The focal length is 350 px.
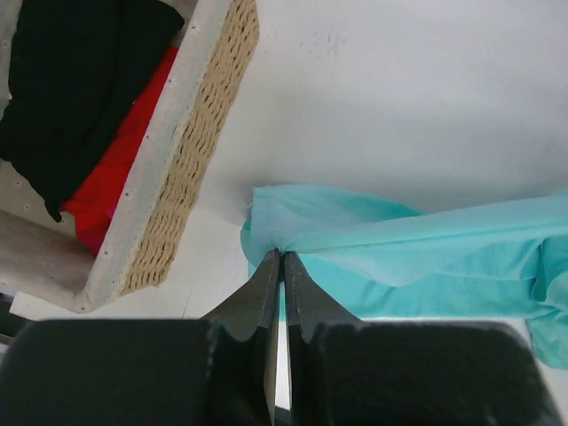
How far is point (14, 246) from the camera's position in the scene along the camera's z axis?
0.319 m

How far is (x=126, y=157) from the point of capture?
353 mm

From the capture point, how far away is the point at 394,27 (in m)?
0.465

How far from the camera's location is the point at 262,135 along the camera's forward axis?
0.450 m

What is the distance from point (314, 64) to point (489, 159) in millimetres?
263

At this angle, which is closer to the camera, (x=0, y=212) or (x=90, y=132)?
(x=90, y=132)

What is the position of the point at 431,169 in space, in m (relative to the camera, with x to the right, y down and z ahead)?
(0.190, -0.065, 0.453)

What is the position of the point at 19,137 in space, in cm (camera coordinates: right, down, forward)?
(-29.8, -9.1, 38.4)

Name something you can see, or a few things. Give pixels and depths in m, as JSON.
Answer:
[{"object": "red garment", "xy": [124, 160], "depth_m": 0.348}, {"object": "black garment", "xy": [71, 80], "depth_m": 0.372}]

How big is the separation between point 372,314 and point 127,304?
1.022 ft

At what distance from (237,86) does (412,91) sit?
23.0cm

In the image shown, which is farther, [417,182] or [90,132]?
[417,182]

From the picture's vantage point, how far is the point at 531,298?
0.450 meters

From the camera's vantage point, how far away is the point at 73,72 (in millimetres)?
373

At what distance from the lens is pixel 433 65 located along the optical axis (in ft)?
1.516

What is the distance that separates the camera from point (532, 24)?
0.471m

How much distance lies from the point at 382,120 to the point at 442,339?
1.507ft

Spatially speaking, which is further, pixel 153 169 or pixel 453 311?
pixel 453 311
